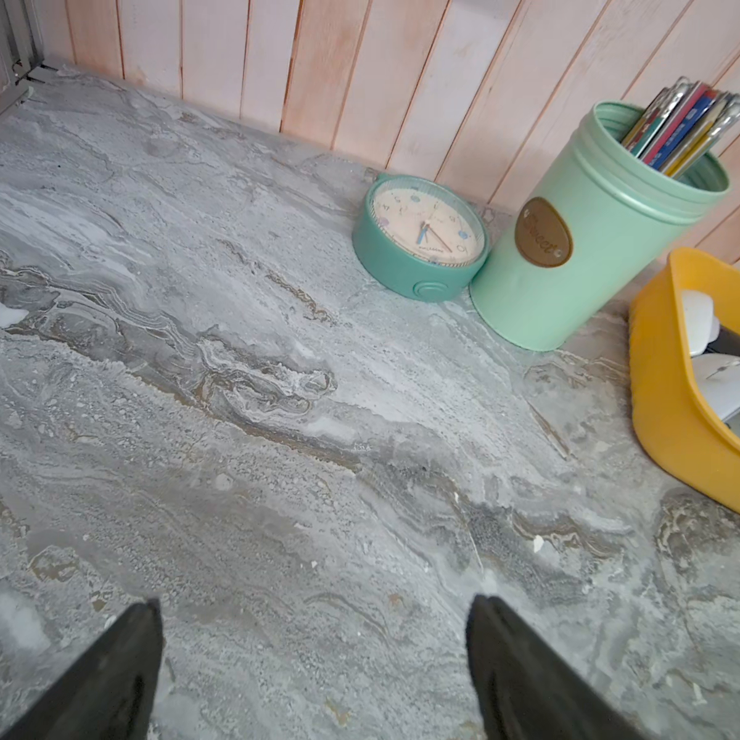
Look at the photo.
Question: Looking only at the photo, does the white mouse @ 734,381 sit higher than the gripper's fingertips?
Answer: yes

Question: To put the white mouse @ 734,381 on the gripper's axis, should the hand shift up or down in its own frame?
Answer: down

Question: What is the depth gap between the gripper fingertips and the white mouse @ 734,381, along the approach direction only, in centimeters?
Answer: 23.1

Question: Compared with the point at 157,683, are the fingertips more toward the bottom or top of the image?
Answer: top

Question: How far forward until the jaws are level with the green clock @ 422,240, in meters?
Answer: 0.314

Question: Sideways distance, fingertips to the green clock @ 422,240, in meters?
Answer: right 0.094

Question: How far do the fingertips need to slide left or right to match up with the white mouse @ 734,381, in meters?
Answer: right 0.335

